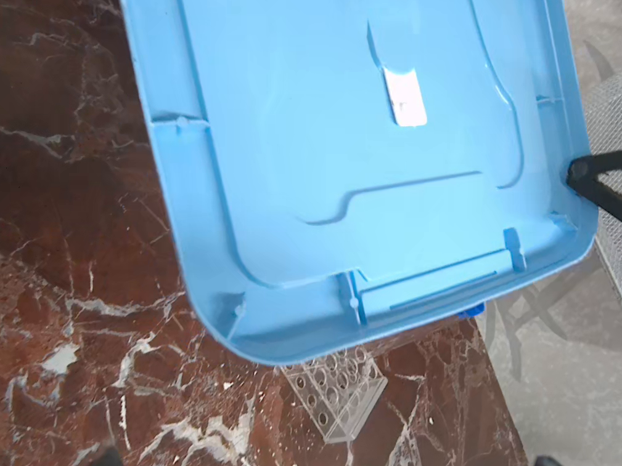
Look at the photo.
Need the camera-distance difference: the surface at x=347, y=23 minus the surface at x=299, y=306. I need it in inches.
1.1 in.

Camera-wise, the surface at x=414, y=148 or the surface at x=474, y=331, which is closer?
The surface at x=414, y=148.

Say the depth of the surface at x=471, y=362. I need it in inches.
23.2 in.

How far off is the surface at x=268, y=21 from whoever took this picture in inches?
6.9 in.

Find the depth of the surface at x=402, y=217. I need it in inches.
7.8 in.

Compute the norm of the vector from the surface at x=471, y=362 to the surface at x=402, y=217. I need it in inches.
18.6 in.

